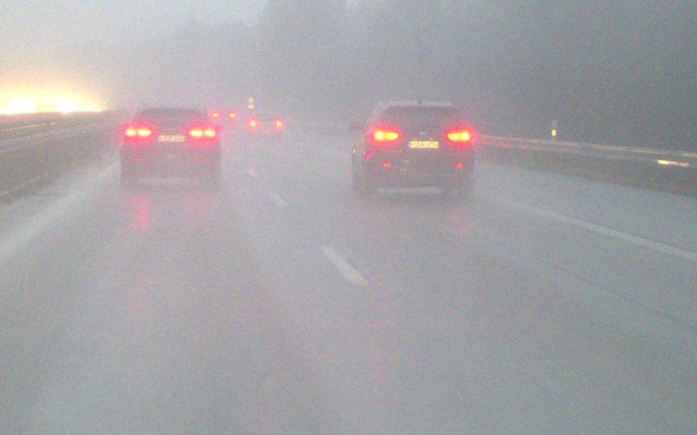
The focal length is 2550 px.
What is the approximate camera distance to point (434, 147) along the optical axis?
138 feet

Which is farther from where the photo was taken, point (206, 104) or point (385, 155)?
point (206, 104)

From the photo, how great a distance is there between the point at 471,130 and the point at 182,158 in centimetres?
639

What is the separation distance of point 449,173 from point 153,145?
256 inches

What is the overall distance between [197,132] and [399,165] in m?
5.36

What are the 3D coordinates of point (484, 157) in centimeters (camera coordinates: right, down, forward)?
(223, -98, 4201)

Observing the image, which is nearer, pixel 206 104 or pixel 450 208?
pixel 450 208

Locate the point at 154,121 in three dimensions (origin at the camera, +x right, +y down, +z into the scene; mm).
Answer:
(-3490, -1732, 45936)

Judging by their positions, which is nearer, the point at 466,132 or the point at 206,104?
the point at 466,132

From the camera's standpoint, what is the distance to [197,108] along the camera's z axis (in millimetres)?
45929

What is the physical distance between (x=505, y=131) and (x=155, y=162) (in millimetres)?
7223

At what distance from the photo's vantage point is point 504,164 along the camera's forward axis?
138 ft

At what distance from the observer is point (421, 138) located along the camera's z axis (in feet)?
138

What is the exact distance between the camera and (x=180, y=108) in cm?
4596

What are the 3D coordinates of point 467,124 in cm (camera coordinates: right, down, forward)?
(194, -151, 4192)

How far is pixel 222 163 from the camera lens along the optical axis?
4600 centimetres

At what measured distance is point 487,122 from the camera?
4209 centimetres

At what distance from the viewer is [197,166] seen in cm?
4603

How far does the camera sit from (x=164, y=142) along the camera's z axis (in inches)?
1810

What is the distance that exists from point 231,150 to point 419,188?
206 inches

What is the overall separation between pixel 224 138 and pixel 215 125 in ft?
1.06
